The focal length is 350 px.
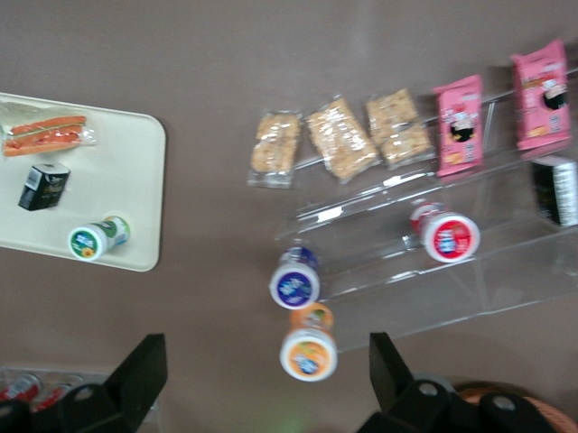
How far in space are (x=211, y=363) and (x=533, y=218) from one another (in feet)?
1.955

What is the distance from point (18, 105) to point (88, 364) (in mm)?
484

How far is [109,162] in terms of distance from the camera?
57.1cm

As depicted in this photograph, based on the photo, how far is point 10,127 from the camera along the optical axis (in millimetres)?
472

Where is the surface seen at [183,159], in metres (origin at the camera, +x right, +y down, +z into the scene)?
(-0.176, -0.093, 0.560)

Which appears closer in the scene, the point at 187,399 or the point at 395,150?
the point at 395,150

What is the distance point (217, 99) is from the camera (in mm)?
534

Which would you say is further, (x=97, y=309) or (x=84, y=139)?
(x=97, y=309)

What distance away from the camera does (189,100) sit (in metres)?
0.538

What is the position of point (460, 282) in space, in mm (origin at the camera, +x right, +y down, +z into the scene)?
(271, 107, 562)

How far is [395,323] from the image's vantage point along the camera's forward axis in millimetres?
589

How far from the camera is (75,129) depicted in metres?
0.549

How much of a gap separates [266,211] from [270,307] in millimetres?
170

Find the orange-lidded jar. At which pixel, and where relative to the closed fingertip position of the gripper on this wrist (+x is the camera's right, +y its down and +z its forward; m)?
(308, 351), offset (0.026, 0.085, 0.202)

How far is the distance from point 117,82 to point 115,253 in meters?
0.284

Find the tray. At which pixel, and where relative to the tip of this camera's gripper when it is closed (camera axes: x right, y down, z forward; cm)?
[126, 161], offset (-26.3, -14.4, 41.3)

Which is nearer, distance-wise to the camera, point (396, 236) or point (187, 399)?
point (396, 236)

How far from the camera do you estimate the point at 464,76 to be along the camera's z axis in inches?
19.44

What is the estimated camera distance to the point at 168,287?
0.614m
